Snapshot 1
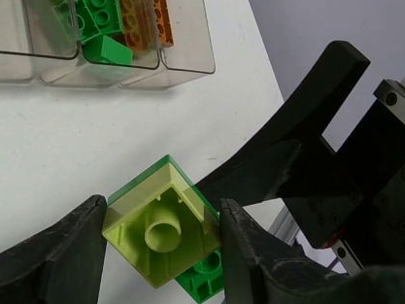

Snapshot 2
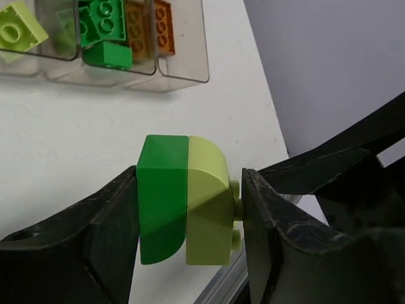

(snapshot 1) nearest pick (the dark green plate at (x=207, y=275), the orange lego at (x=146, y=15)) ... dark green plate
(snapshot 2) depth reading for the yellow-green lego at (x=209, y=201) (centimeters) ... 13.3
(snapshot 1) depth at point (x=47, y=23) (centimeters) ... 27.1
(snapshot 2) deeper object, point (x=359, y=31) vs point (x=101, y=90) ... point (x=359, y=31)
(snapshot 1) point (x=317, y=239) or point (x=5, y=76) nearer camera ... point (x=317, y=239)
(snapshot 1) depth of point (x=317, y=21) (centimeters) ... 60.9
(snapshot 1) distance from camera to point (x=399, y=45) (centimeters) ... 57.3
